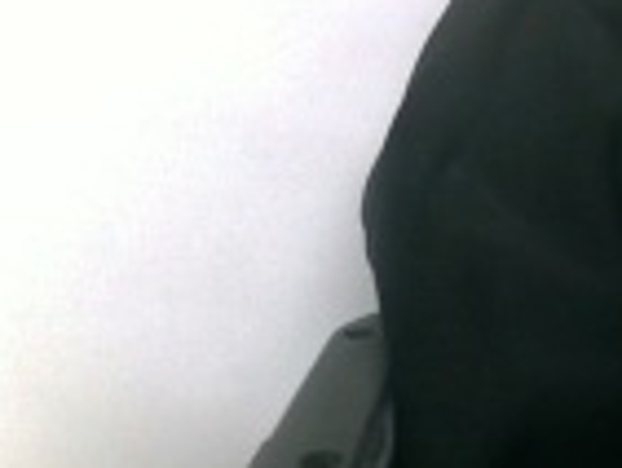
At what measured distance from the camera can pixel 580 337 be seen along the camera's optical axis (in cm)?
12.1

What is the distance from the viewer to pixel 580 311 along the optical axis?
123 millimetres

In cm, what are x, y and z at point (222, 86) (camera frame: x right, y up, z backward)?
(-1.2, 2.3, -15.9)

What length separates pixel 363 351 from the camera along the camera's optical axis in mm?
111

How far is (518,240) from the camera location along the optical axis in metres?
0.13

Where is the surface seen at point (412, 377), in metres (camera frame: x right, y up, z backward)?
(0.012, -0.017, -0.116)

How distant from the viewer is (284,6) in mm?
167

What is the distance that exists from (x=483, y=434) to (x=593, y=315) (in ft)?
0.08

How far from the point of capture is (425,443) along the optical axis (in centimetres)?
11.1

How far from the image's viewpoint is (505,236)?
13.0 cm

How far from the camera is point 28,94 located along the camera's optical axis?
0.533 ft

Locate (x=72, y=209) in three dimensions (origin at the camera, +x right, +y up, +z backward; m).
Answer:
(-0.032, 0.003, -0.149)

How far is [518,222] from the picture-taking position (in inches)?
5.21
